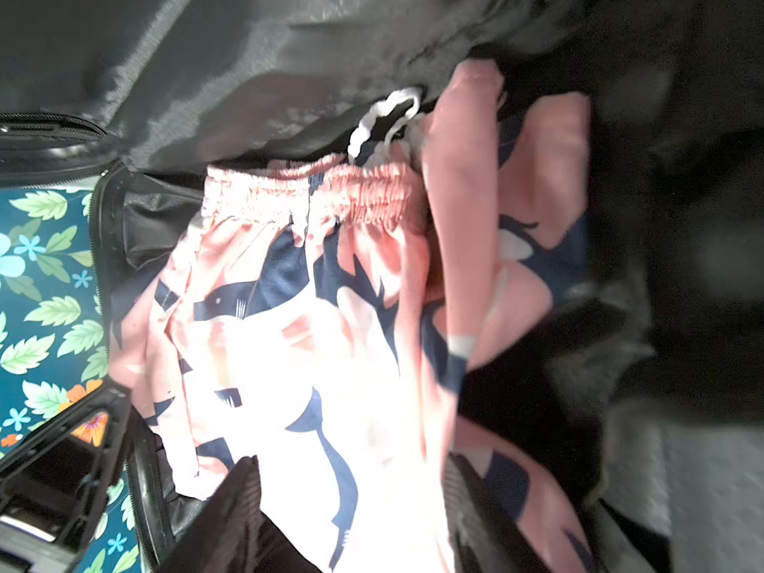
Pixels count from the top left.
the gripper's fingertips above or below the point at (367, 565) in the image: above
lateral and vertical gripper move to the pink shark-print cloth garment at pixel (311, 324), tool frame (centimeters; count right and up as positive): (-1.6, -2.0)
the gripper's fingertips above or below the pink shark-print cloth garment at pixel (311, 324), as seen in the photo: below
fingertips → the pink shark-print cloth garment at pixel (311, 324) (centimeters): 9.4
